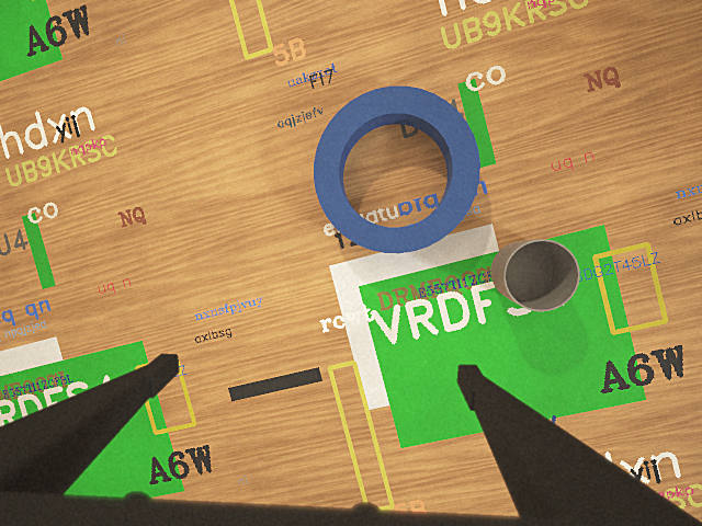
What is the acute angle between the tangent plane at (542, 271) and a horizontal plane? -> 0 degrees
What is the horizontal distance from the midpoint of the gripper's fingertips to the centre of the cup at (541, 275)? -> 12.3 cm
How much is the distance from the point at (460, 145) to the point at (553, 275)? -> 11.4 cm
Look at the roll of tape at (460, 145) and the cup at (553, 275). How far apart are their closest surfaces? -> 3.6 cm
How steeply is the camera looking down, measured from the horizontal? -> 83 degrees
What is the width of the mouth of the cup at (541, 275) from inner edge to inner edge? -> 4.3 cm
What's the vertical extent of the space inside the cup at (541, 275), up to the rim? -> 3.3 cm
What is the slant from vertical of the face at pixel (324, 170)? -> 90 degrees
